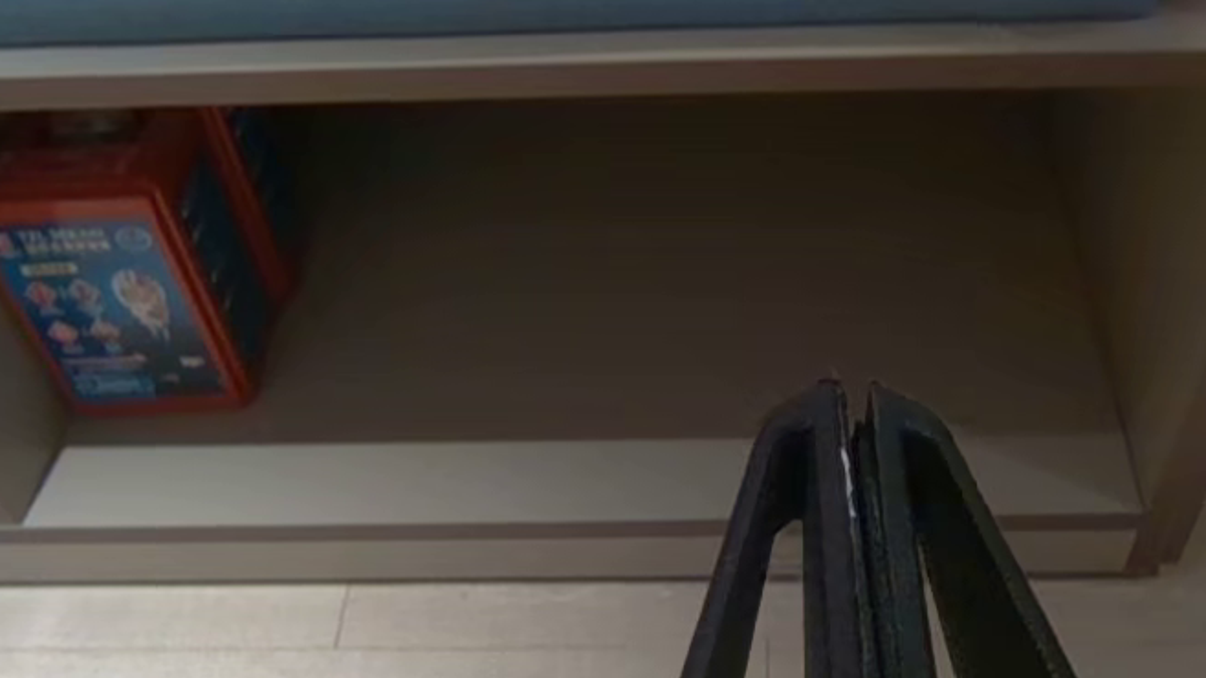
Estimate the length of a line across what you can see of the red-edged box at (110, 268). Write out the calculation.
True span ≈ 15.9 cm
Endpoints: (11, 309), (237, 218)
Apparent span = √((237 − 11)² + (309 − 218)²) = 244 px
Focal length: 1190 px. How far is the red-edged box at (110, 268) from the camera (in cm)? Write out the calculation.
Depth = focal length × true span ÷ apparent span = 1190 × 15.9 ÷ 244 = 77.5 cm
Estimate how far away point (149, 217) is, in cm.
75.5
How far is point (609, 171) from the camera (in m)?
1.04
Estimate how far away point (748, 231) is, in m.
0.99
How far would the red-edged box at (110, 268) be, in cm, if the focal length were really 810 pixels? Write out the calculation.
Depth = focal length × true span ÷ apparent span = 810 × 15.9 ÷ 244 = 52.8 cm
